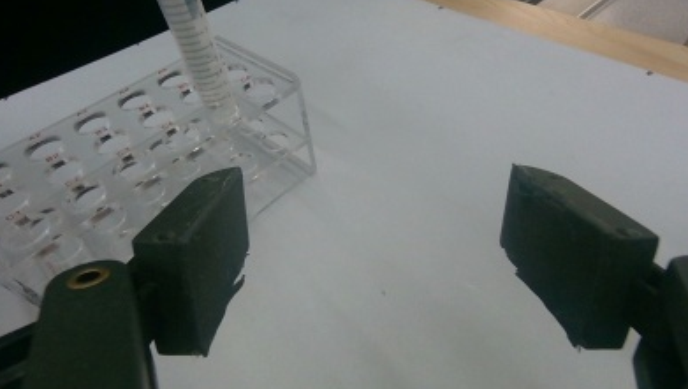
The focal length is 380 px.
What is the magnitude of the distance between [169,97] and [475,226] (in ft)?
0.60

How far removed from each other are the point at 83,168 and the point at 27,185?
24 millimetres

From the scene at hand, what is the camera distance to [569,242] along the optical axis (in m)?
0.08

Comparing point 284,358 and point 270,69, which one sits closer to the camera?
point 284,358

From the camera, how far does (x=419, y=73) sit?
32.4 cm

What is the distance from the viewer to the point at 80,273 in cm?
6.7

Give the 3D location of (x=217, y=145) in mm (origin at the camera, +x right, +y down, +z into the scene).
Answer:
(-65, -25, 199)

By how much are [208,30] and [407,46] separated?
234 mm

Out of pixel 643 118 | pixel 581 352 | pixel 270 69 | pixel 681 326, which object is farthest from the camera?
pixel 643 118

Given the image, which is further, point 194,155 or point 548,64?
point 548,64

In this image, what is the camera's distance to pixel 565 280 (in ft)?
0.26

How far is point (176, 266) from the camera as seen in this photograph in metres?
0.07

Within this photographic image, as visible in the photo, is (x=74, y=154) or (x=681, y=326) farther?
(x=74, y=154)

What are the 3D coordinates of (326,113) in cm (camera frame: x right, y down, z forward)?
(-1.3, -6.3, 29.7)

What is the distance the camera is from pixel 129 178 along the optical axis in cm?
16.9

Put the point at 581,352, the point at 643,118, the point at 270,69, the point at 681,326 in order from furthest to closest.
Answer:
1. the point at 643,118
2. the point at 270,69
3. the point at 581,352
4. the point at 681,326

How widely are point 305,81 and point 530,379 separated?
26.6cm

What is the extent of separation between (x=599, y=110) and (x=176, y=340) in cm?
31.1

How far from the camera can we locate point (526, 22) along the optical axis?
40.5 centimetres

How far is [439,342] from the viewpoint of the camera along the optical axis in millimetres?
179

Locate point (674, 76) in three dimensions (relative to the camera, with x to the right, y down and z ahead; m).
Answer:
(0.287, -0.102, 0.326)

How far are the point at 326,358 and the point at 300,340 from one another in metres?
0.02

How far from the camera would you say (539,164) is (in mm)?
246
